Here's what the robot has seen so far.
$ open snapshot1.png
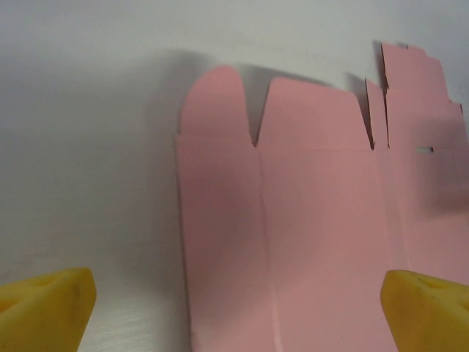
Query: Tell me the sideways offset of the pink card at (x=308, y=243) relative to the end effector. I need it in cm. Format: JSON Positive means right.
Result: {"right_cm": 3.9}
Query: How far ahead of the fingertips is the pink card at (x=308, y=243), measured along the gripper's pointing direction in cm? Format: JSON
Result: {"estimate_cm": 5.9}
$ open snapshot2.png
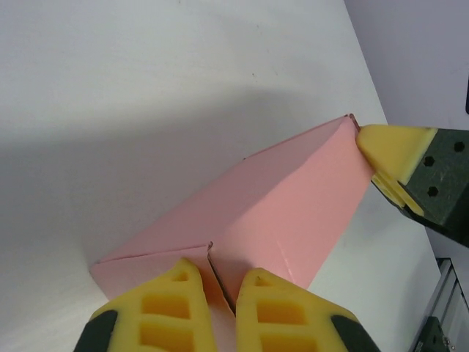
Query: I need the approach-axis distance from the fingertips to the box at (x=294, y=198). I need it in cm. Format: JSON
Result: {"estimate_cm": 3.5}
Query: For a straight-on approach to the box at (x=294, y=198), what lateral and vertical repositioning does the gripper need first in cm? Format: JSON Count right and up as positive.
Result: {"right_cm": 2.3, "up_cm": 1.1}
